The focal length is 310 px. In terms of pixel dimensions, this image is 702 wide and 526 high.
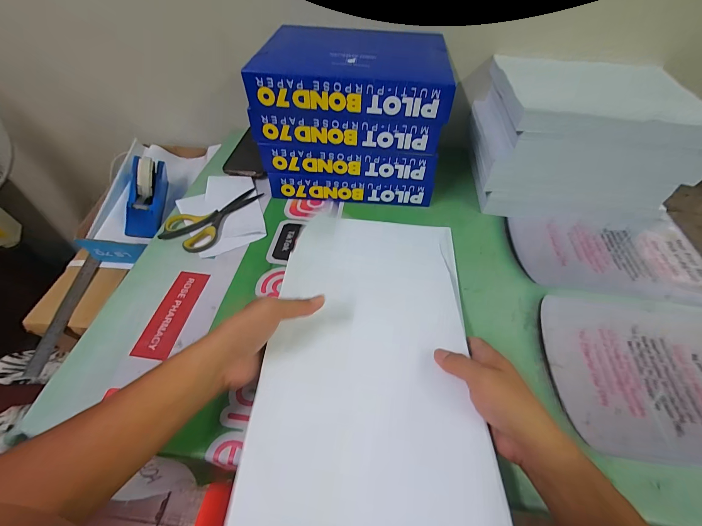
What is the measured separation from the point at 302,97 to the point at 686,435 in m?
0.59

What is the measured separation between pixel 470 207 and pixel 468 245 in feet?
0.31

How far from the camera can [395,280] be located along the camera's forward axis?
0.40 m

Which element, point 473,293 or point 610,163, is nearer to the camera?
point 473,293

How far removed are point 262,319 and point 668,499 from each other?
42.8 cm

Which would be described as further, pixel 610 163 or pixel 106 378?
pixel 610 163

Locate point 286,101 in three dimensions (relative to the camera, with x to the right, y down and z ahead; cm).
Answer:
(-8.7, -22.0, 42.1)

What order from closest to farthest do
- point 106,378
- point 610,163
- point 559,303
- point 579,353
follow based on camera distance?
point 106,378
point 579,353
point 559,303
point 610,163

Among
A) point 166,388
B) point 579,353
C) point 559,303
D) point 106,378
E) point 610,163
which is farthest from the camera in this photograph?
point 610,163

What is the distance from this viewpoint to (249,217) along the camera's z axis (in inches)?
20.03

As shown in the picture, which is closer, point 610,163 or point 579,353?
point 579,353

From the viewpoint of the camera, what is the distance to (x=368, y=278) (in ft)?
1.31

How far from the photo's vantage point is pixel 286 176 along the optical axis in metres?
0.51

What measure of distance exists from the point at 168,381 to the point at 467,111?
0.65 m

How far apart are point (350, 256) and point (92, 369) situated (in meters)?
0.32

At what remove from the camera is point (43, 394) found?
0.33 m

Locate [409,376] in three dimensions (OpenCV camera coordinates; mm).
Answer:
(61, 118, 322)

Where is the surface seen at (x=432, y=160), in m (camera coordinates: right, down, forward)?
(0.124, -0.156, 0.471)

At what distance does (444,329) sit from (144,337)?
1.159ft

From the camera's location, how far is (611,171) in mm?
483

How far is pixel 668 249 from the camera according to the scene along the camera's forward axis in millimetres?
511

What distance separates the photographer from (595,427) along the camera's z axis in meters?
0.33

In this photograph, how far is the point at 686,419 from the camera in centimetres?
34.2
